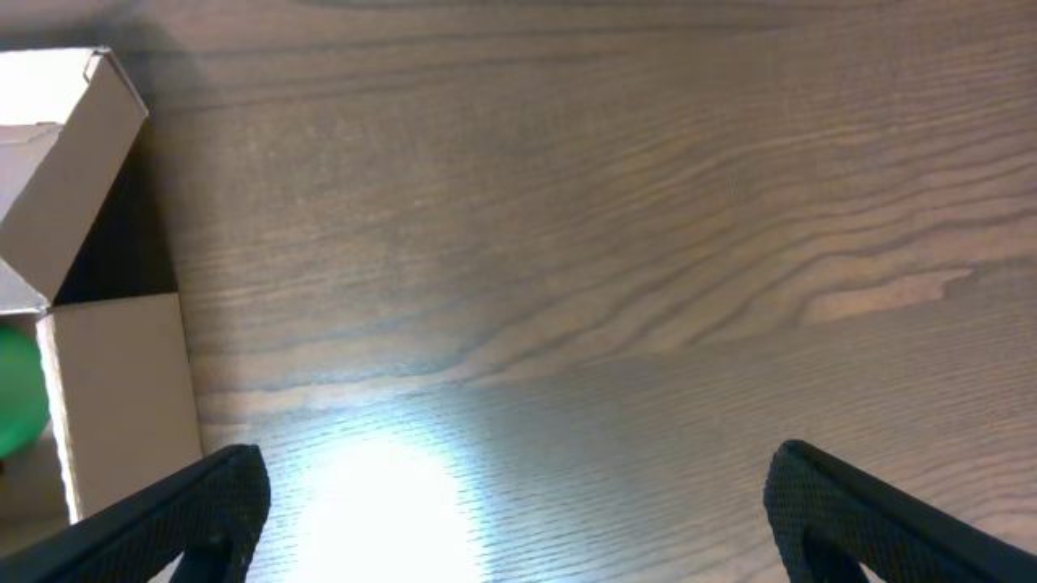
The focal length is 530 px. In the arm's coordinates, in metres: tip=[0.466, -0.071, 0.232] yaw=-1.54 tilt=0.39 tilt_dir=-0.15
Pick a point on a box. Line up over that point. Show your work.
Box: pixel (117, 442)
Going straight down, the gripper lands at: (488, 327)
Gap right in the picture ≈ -0.186 m
Gap up in the picture ≈ -0.049 m
Picture right, in the arm's axes = (cos(yaw), sin(yaw)) = (cos(-1.54), sin(-1.54)) = (0.031, -1.000)
Picture up, in the arm's axes = (-sin(yaw), cos(yaw)) = (1.000, 0.031)
Move = gap right × picture right + gap up × picture up = -0.186 × (0.031, -1.000) + (-0.049) × (1.000, 0.031) = (-0.055, 0.184) m
Goal = tip + move = (0.466, -0.071) + (-0.055, 0.184) = (0.411, 0.113) m
Distance to move = √((-0.055)² + 0.184²) = 0.192 m
Lined up to begin with (within 0.02 m)? 0.192 ≥ 0.02, so no
